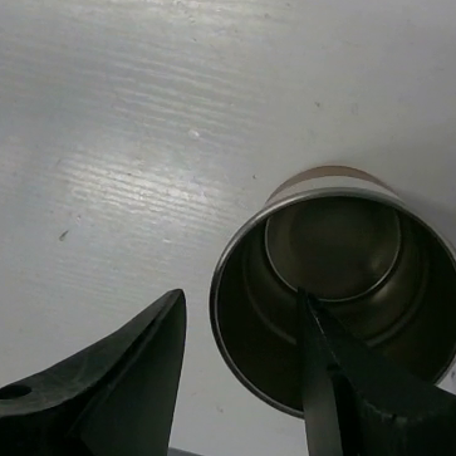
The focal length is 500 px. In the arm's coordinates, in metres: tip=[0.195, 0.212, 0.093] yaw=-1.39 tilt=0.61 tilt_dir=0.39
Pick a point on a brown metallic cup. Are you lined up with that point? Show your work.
Brown metallic cup: pixel (341, 284)
Going straight down, the gripper lands at: (267, 246)
Offset right in the picture ≈ 0.032 m
Offset up in the picture ≈ -0.020 m
Picture right, in the arm's axes = (cos(yaw), sin(yaw)) = (cos(-1.39), sin(-1.39)) = (0.180, -0.984)
Picture up, in the arm's axes = (-sin(yaw), cos(yaw)) = (0.984, 0.180)
Move = offset right × picture right + offset up × picture up = 0.032 × (0.180, -0.984) + (-0.020) × (0.984, 0.180) = (-0.014, -0.035) m
Target = tip + move = (0.195, 0.212) + (-0.014, -0.035) = (0.181, 0.177) m
Length of the move = √((-0.014)² + (-0.035)²) = 0.038 m
Lined up (within 0.02 m)? 0.038 ≥ 0.02, so no
